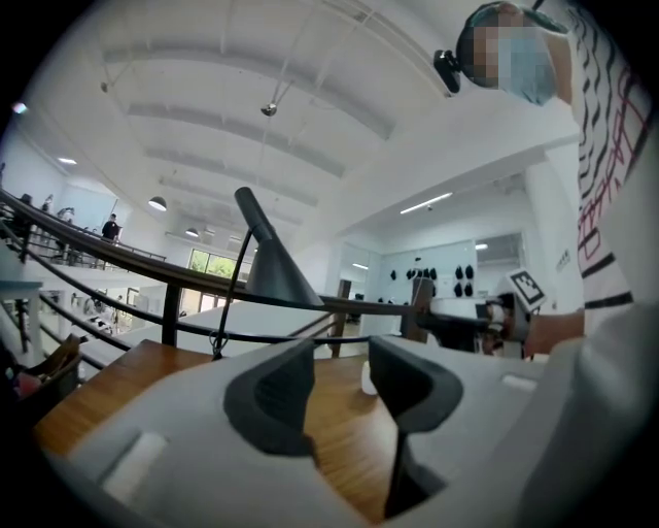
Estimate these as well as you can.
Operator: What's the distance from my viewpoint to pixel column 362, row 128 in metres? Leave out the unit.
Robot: 2.3
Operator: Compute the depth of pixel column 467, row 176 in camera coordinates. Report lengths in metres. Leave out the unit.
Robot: 1.1
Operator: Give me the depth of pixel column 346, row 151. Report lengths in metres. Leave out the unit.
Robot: 3.0
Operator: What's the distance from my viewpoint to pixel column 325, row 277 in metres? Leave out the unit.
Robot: 3.8
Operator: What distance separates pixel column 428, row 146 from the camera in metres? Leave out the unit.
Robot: 1.5
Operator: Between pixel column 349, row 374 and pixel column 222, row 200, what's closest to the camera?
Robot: pixel column 349, row 374
